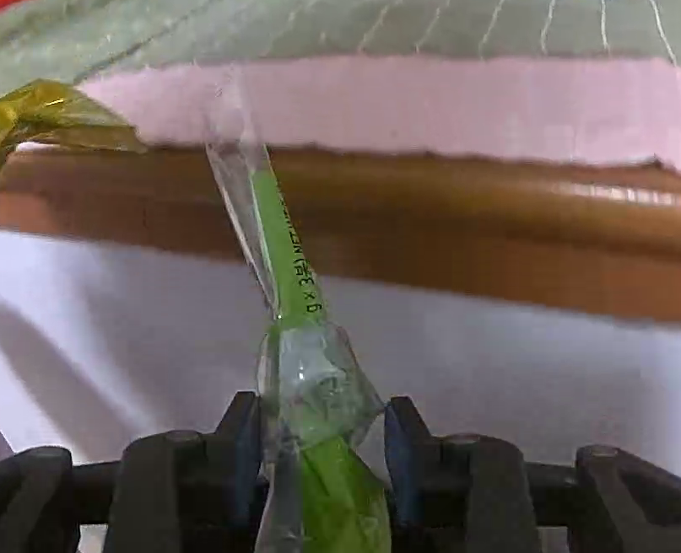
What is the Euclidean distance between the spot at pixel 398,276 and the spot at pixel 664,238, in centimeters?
10.9 cm.
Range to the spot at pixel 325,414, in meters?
0.125 m.
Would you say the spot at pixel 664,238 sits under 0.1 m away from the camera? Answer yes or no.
No.
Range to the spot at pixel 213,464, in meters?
0.092 m.
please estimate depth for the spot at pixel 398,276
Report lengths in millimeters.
256 mm.
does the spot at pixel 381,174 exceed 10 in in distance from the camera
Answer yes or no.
No.
